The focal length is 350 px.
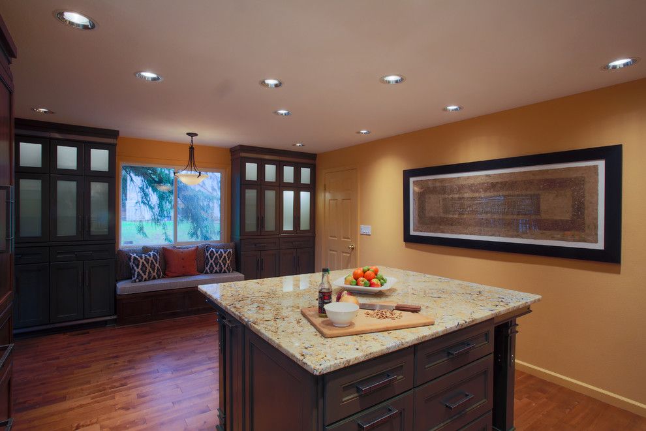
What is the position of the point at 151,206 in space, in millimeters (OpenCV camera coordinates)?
(-2460, -126, 4961)

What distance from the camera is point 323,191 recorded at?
18.9ft

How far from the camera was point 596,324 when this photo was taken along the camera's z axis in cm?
276

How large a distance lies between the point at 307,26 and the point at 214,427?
2.54m

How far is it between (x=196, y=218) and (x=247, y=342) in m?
3.97

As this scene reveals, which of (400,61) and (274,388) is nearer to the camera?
(274,388)

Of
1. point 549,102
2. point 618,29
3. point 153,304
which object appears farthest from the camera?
point 153,304

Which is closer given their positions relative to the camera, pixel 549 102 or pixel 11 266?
pixel 11 266

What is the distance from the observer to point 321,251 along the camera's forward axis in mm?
5785

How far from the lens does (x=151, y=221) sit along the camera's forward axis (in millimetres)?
4969

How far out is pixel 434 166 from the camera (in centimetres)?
395

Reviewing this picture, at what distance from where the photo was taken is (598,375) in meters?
2.77

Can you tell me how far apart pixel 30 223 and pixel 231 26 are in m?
3.66

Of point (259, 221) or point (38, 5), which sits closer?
point (38, 5)

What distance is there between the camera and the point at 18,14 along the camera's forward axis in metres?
1.72

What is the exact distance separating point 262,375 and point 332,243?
13.2ft

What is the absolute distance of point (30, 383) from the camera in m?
2.87

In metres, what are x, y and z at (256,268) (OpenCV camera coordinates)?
(-1.03, 0.82, 5.35)

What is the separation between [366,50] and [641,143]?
2.14 metres

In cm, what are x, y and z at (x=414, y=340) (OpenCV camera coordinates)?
(37, 51, 141)

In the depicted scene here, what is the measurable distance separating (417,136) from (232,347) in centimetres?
324

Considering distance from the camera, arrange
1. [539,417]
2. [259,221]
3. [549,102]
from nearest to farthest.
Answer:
[539,417] < [549,102] < [259,221]

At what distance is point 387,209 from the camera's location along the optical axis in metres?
4.61
